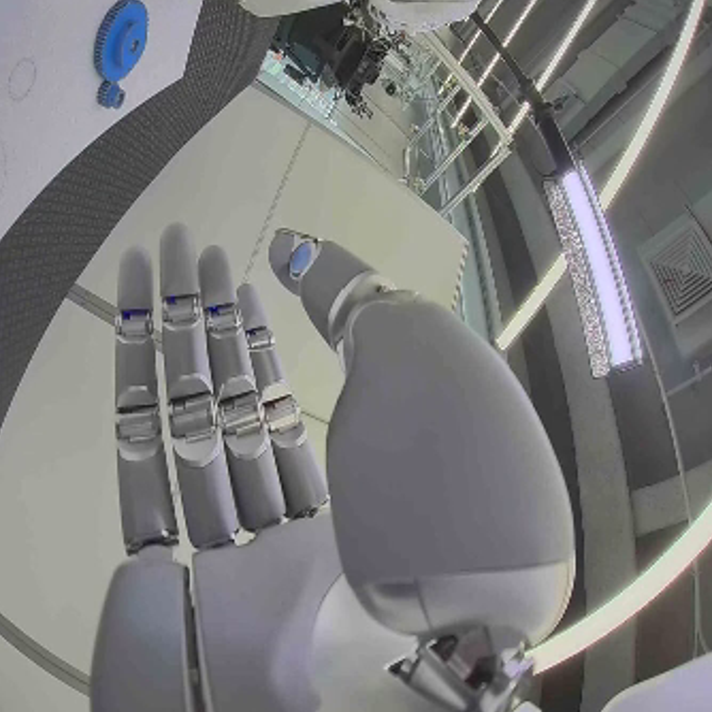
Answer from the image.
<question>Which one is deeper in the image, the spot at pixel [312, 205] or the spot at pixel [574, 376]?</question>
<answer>the spot at pixel [574, 376]</answer>
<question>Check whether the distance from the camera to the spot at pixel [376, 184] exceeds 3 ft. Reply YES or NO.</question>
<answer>YES</answer>
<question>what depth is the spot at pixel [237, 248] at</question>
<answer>4.0 ft</answer>
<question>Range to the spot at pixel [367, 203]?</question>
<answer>4.3 ft</answer>
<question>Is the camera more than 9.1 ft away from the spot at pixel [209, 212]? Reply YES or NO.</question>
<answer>NO</answer>
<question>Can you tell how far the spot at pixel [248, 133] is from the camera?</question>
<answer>3.6 ft</answer>
